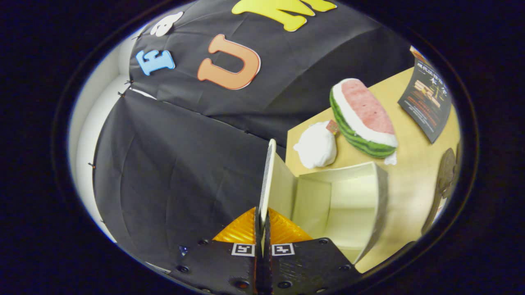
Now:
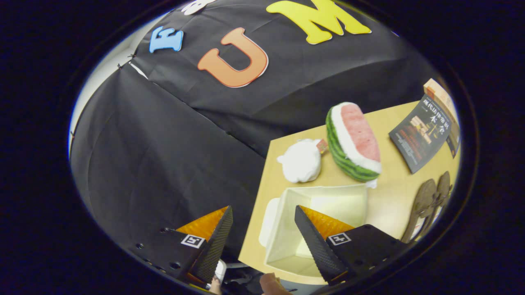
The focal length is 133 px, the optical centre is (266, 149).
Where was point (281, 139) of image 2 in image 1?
[296, 128]
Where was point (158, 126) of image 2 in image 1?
[179, 139]
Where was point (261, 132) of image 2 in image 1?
[277, 124]
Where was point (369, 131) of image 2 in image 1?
[375, 103]
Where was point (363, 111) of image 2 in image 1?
[366, 84]
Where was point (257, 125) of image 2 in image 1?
[272, 119]
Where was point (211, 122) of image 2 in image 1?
[229, 125]
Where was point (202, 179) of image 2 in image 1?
[231, 179]
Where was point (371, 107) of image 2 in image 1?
[374, 79]
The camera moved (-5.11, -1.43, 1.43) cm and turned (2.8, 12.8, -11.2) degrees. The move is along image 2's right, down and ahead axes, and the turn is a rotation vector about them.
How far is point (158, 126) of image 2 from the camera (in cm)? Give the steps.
Match in image 1: (179, 139)
Lens distortion: too large to triangulate
Estimated depth ≈ 57.0 cm
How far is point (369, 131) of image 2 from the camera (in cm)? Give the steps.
Match in image 1: (375, 103)
Lens distortion: too large to triangulate
Estimated depth ≈ 28.8 cm
